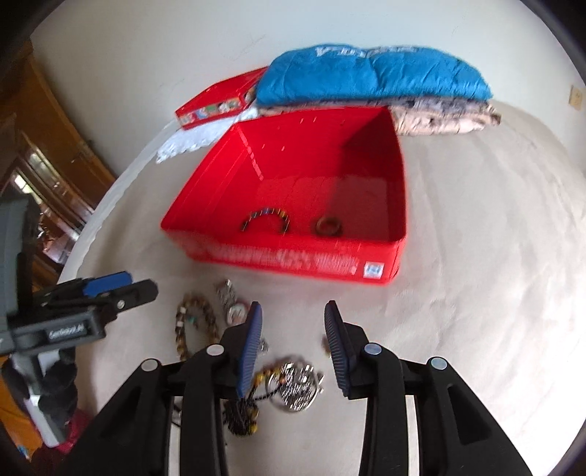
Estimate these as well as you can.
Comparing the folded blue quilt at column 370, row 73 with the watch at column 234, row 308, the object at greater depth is the folded blue quilt.
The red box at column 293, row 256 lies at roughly 18.8 centimeters from the camera.
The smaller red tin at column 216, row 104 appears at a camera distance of 44.9 centimeters.
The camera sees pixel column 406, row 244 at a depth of 21.0 centimeters.
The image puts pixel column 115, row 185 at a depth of 57.2 centimeters.
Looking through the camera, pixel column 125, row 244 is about 34.6 centimeters away.
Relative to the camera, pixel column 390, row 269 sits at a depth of 17.0 centimeters.
